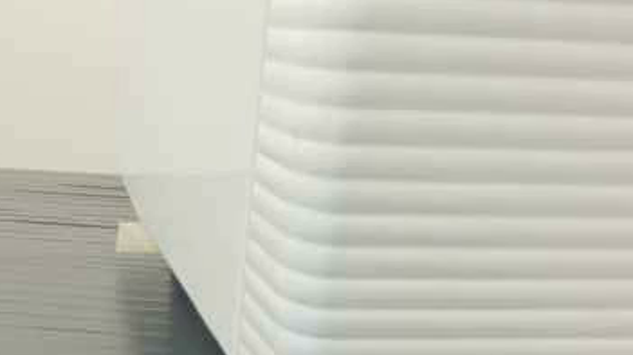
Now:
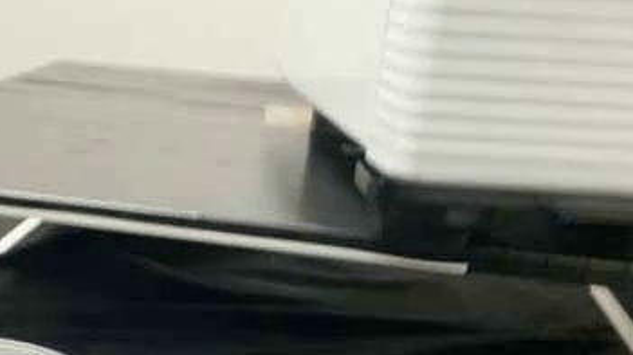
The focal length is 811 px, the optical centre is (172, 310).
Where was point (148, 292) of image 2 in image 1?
out of view
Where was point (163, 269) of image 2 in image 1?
out of view
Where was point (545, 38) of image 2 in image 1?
[497, 241]
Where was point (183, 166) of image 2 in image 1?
out of view
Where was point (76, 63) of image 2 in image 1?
out of view
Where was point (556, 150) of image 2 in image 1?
out of view
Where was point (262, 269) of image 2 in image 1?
out of view
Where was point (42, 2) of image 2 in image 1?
out of view
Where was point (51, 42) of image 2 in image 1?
out of view
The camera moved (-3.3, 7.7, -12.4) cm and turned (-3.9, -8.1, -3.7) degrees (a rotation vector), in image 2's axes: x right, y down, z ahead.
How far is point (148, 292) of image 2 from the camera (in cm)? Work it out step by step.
Same point in image 1: out of view, so can't triangulate
Depth by eye ≈ 75.1 cm
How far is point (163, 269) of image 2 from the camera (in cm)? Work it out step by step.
Same point in image 1: out of view, so can't triangulate
Depth by eye ≈ 80.5 cm
